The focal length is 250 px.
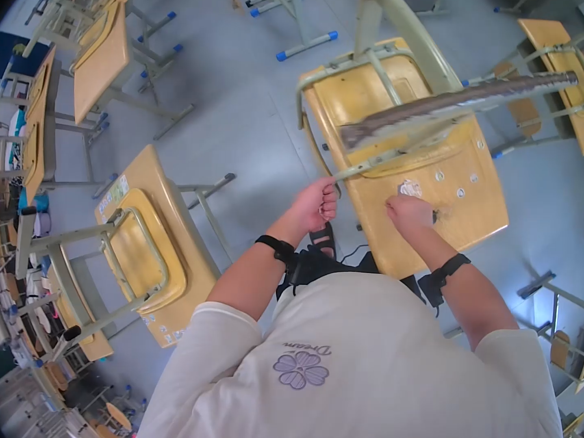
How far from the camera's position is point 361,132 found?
0.168 m

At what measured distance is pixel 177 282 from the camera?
0.649m

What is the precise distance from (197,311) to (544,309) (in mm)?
2449

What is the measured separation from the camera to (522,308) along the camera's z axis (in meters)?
1.295

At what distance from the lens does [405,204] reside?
47.0 centimetres

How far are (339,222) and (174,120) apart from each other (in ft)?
4.249

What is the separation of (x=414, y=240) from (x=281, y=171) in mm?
1012

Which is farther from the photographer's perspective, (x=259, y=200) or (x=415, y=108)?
(x=259, y=200)

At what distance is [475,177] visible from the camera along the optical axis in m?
0.517

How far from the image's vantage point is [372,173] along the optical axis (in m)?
0.554

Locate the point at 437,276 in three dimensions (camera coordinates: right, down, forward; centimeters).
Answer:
(26.1, 10.4, 38.8)

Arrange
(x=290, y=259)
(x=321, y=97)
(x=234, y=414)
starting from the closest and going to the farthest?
1. (x=234, y=414)
2. (x=290, y=259)
3. (x=321, y=97)

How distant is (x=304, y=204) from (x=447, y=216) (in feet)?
1.179

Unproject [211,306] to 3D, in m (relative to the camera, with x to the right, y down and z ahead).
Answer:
(-0.116, 0.122, 0.326)

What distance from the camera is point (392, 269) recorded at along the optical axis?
581 mm

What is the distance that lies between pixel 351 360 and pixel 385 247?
0.417 m

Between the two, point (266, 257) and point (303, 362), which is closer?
point (303, 362)

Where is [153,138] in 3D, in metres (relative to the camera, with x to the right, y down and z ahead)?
(-0.995, -0.567, 1.513)

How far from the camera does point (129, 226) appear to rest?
666mm

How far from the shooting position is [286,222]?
18.18 inches

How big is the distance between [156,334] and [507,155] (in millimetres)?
2092

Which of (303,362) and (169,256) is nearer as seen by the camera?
(303,362)

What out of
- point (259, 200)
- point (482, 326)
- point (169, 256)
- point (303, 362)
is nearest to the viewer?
point (303, 362)
